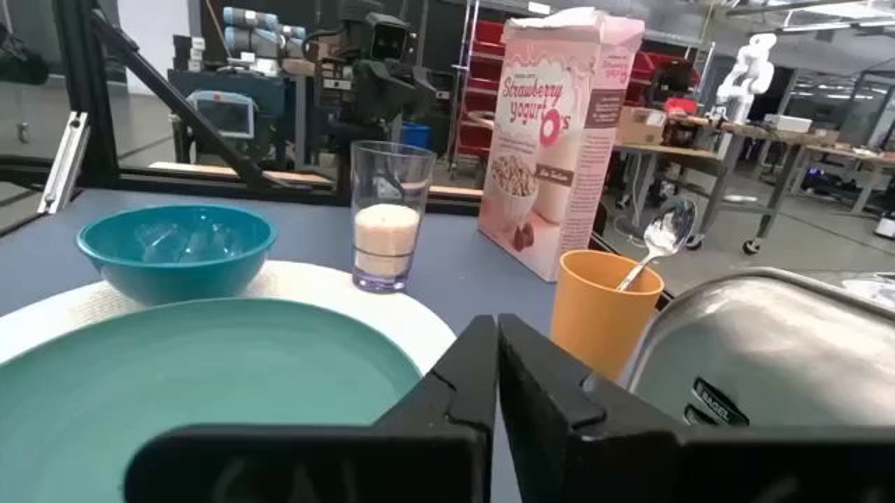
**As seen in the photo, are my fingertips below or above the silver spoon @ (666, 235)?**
Below.

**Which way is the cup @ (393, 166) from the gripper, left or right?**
left

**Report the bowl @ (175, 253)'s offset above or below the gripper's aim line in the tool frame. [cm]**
down: 9.7

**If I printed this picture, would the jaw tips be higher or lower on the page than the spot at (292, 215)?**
Lower.

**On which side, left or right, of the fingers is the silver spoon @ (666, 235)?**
right

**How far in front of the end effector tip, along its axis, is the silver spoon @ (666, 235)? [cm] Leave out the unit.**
24.6

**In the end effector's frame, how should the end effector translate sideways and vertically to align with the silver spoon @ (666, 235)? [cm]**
right: 16.2, down: 5.7

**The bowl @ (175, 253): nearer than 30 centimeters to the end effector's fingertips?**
Nope.

